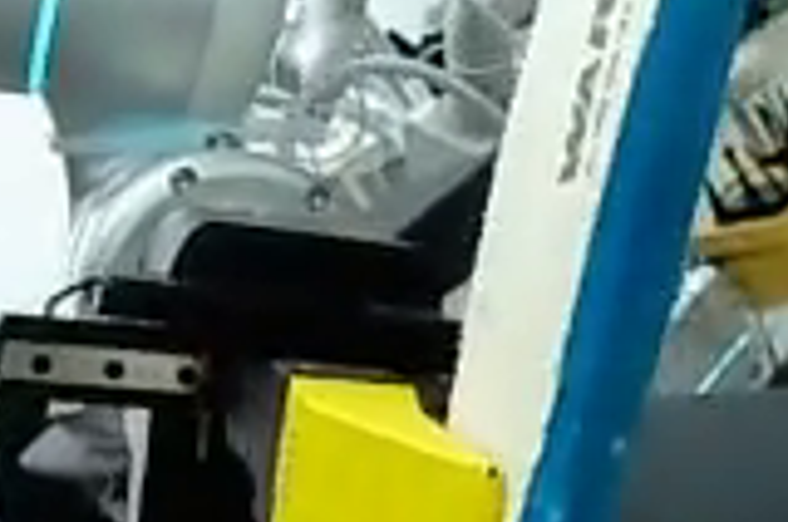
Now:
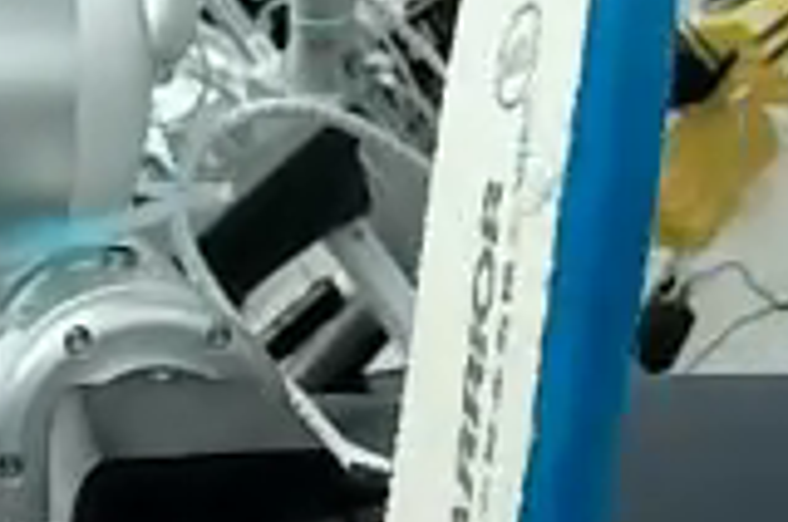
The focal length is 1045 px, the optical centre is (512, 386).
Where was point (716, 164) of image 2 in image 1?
out of view
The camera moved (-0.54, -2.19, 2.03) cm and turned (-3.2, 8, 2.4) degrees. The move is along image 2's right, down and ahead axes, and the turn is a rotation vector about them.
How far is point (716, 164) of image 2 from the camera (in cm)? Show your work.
Match in image 1: out of view, so can't triangulate
Depth ~ 227.4 cm
